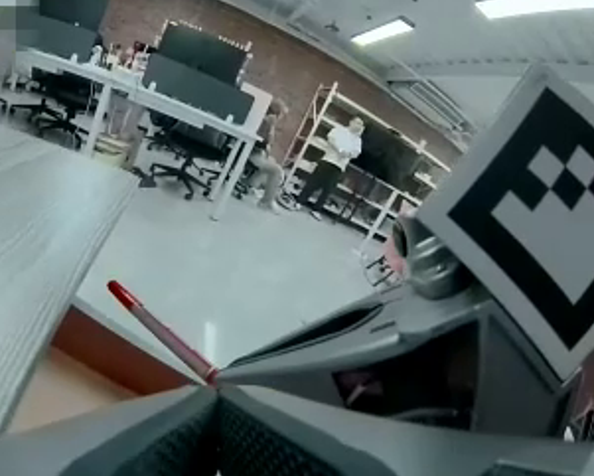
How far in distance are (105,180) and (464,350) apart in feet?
0.832

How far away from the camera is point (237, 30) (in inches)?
151.04

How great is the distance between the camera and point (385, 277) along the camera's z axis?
11.522 ft

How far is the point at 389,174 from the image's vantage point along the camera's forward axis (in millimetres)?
4818

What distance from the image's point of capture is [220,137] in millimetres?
2461

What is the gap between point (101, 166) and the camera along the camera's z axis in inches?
9.00

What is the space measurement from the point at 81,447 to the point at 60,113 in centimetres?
335.7

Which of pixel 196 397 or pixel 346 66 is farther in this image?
pixel 346 66

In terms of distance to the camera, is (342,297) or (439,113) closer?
(342,297)

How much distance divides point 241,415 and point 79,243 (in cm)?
11.4

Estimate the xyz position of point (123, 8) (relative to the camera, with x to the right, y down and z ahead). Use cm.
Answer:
(-231.9, -342.1, 317.8)

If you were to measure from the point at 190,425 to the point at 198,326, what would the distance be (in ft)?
3.985

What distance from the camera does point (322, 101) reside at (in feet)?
14.804

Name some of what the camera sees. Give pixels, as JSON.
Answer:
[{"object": "red pen", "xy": [160, 328]}]

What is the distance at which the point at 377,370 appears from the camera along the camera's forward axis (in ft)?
0.323

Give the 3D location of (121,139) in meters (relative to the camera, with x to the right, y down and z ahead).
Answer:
(-1.334, -0.790, 1.972)

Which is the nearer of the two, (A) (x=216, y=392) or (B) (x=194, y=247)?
(A) (x=216, y=392)

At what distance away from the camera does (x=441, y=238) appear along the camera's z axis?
79mm
